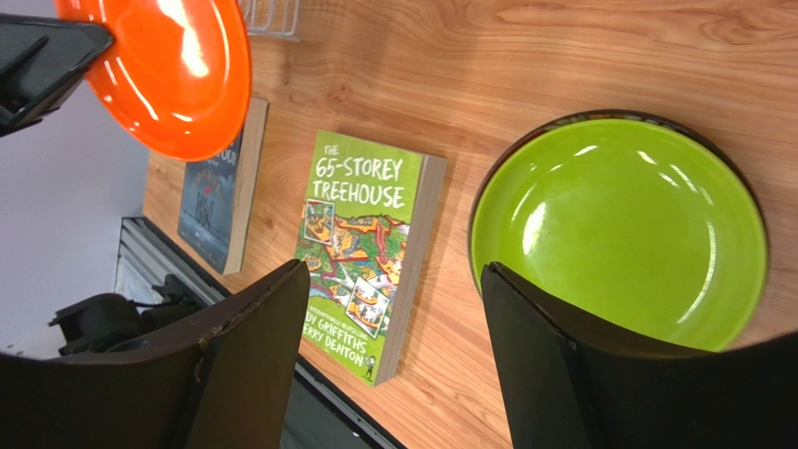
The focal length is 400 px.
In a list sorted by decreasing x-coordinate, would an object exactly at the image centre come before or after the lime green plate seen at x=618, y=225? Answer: after
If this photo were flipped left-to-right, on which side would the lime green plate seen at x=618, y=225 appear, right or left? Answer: left
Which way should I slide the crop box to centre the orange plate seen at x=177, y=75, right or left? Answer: left
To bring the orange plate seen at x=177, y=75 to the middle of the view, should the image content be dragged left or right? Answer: right
